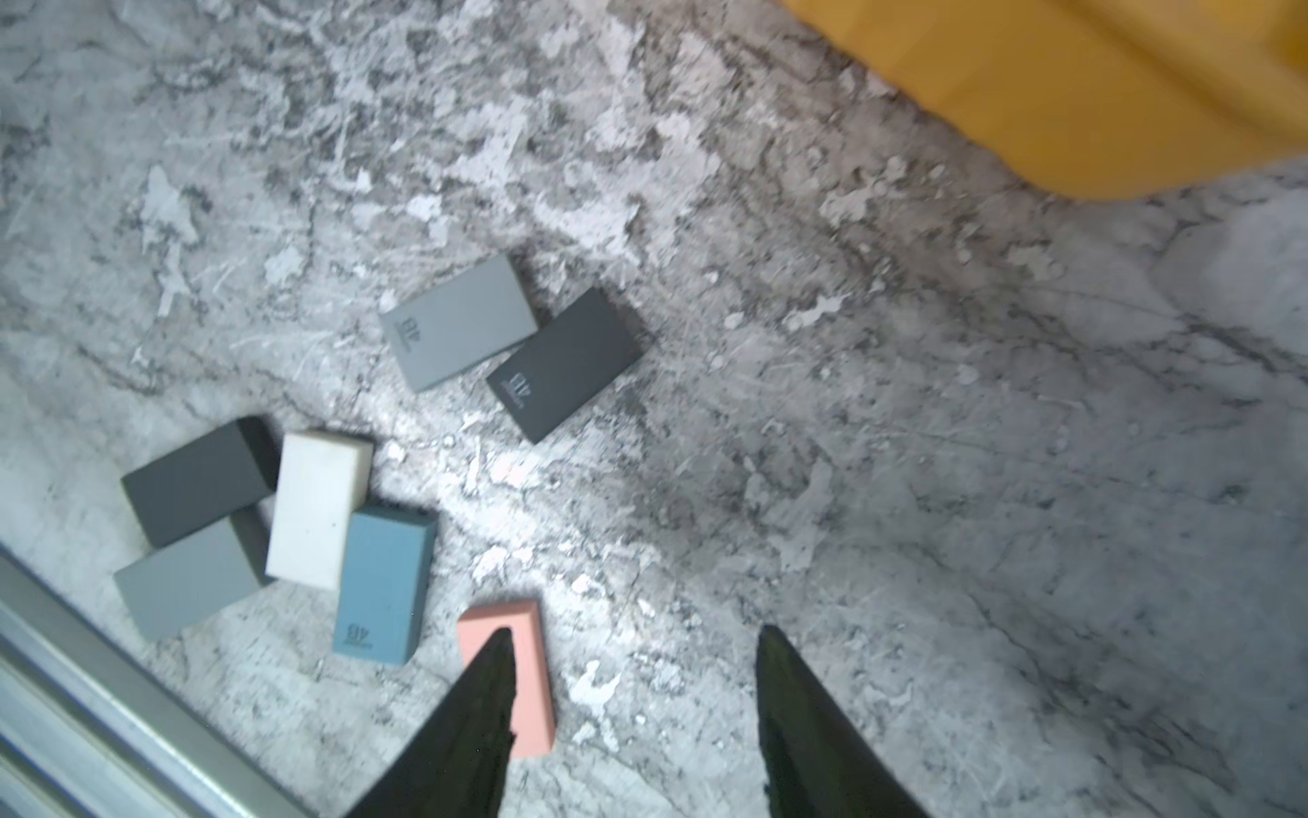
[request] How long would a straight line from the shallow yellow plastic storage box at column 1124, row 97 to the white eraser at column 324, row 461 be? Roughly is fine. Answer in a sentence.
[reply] The distance from the shallow yellow plastic storage box at column 1124, row 97 to the white eraser at column 324, row 461 is 22 cm.
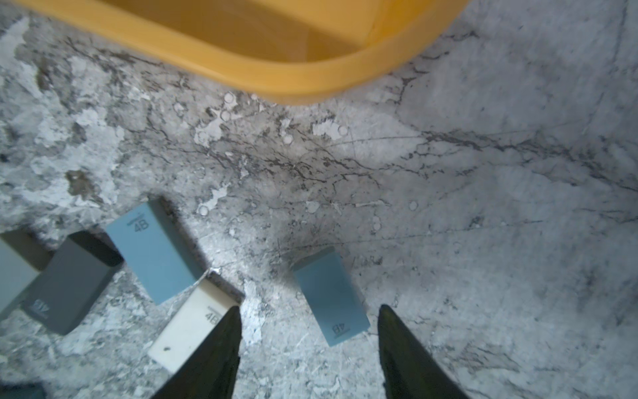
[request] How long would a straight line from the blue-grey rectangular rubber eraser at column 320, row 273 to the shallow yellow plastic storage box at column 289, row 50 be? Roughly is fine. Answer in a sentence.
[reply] The distance from the blue-grey rectangular rubber eraser at column 320, row 273 to the shallow yellow plastic storage box at column 289, row 50 is 10 cm.
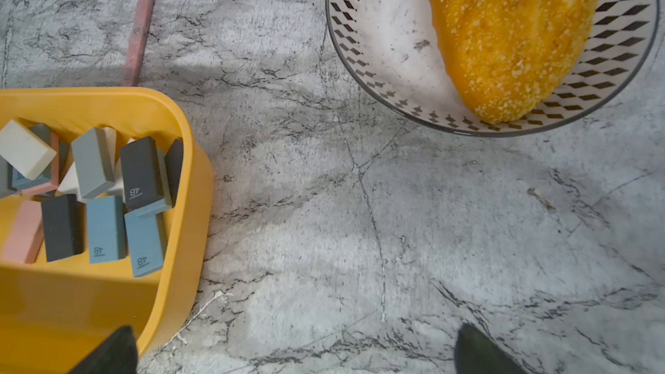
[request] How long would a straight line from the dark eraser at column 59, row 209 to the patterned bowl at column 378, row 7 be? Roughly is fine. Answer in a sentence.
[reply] The distance from the dark eraser at column 59, row 209 to the patterned bowl at column 378, row 7 is 29 cm.
